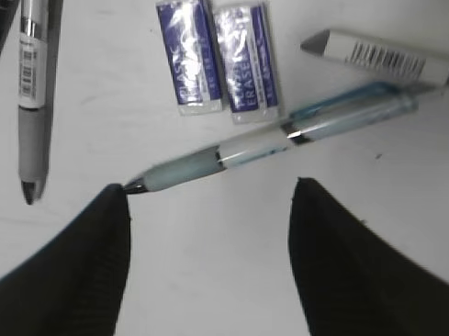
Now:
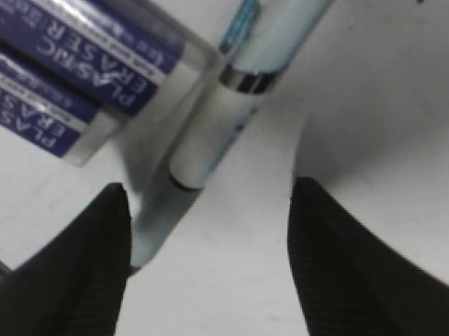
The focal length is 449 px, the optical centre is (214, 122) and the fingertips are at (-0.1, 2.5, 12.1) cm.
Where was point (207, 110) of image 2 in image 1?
[264, 134]
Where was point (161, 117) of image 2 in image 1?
[244, 120]
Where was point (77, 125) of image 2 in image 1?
[205, 96]
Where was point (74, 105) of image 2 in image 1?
[215, 86]
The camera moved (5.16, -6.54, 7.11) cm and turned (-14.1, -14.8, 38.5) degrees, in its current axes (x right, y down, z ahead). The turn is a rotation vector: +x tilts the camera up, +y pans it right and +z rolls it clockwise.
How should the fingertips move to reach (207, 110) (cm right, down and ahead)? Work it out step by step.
Same point in image 1: (264, 134)
Lens distortion: small
Without the rotation = (264, 134) rotated by (14.1, 14.8, -38.5) degrees = (341, -51)
Disparity in y = -51 - 110 = -161 px
Pixels from centre = -51 - 122 = -173 px
Depth = (focal length × move down - pixels from centre × move ahead) / disparity = (449 × (-6.54) - (-173) × 7.11) / (-161) = (-2936.46 - (-1230.03)) / (-161) = -1706.43 / (-161) = 10.6 cm
Right of the camera = (x - centre x) × depth / focal length = (207 - 214) × 10.6 / 449 = -0.2 cm
Down from the camera = (y - centre y) × depth / focal length = (110 - 122) × 10.6 / 449 = -0.3 cm
From the fingertips = (right, down, depth) - fingertips = (-0.2, -0.3, 10.6) - (-0.1, 2.5, 12.1) = (-0.1, -2.8, -1.5) cm
Between the fingers? no
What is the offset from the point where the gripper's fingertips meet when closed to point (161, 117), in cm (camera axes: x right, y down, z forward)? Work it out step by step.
Same point in image 1: (244, 120)
Lens distortion: small
Without the rotation = (244, 120) rotated by (14.1, 14.8, -38.5) degrees = (313, -48)
Disparity in y = -48 - 117 = -165 px
Pixels from centre = -48 - 122 = -170 px
Depth = (focal length × move down - pixels from centre × move ahead) / disparity = (449 × (-6.54) - (-170) × 7.11) / (-165) = (-2936.46 - (-1208.7)) / (-165) = -1727.76 / (-165) = 10.5 cm
Right of the camera = (x - centre x) × depth / focal length = (161 - 214) × 10.5 / 449 = -1.2 cm
Down from the camera = (y - centre y) × depth / focal length = (117 - 122) × 10.5 / 449 = -0.1 cm
From the fingertips = (right, down, depth) - fingertips = (-1.2, -0.1, 10.5) - (-0.1, 2.5, 12.1) = (-1.1, -2.6, -1.6) cm
Between the fingers? no
